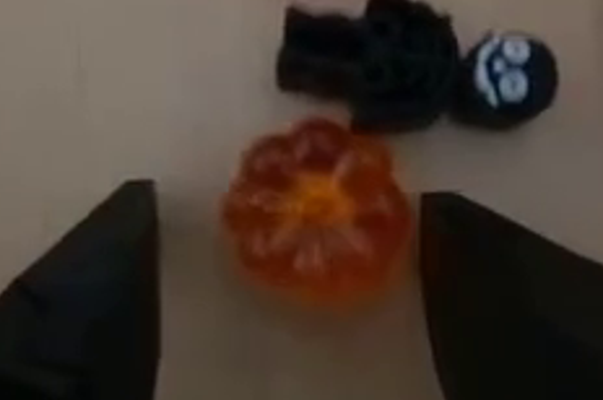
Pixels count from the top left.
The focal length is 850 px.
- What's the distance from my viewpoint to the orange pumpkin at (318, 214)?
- Approx. 10.8 cm
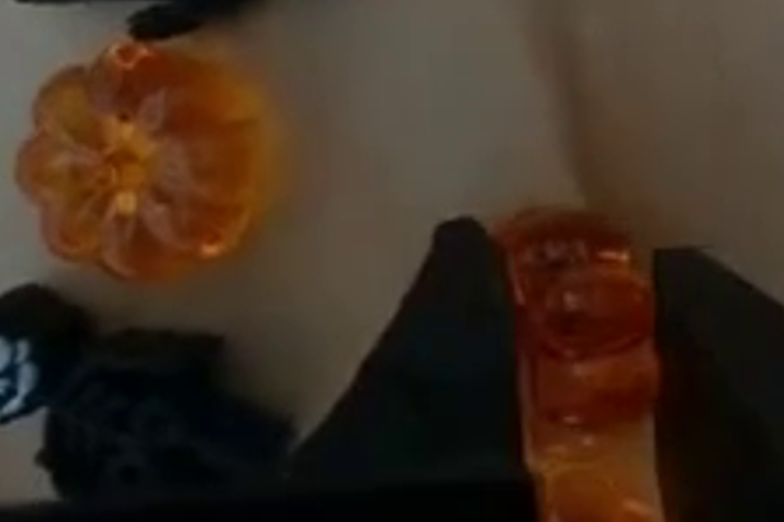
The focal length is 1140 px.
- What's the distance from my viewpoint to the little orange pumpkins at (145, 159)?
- Approx. 11.0 cm
